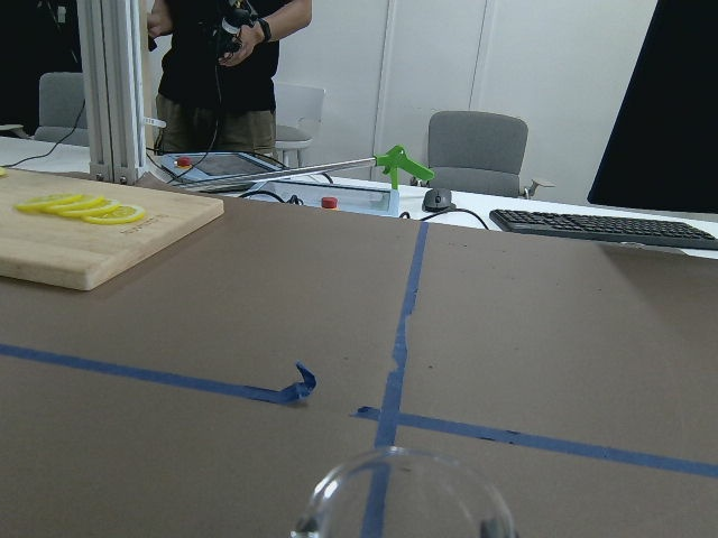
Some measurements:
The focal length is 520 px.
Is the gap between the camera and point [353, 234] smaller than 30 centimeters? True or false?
False.

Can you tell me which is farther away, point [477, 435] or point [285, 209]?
Point [285, 209].

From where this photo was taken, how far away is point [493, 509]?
22.9 centimeters.

